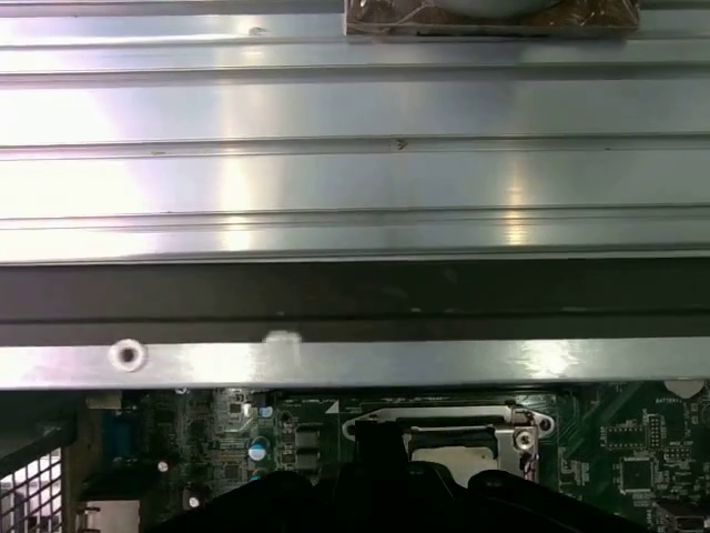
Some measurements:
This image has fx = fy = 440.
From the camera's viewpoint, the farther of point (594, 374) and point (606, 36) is point (606, 36).
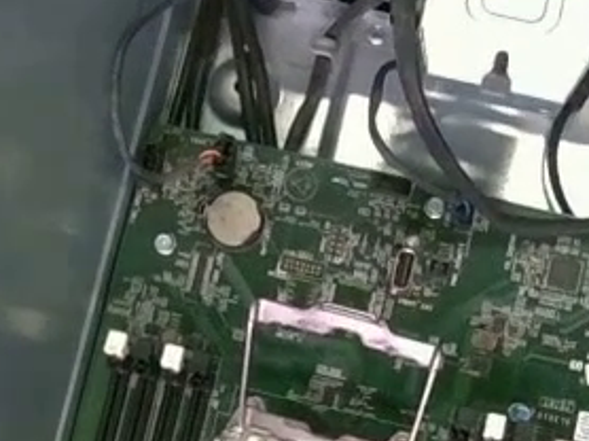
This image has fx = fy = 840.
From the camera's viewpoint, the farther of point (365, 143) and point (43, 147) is point (365, 143).
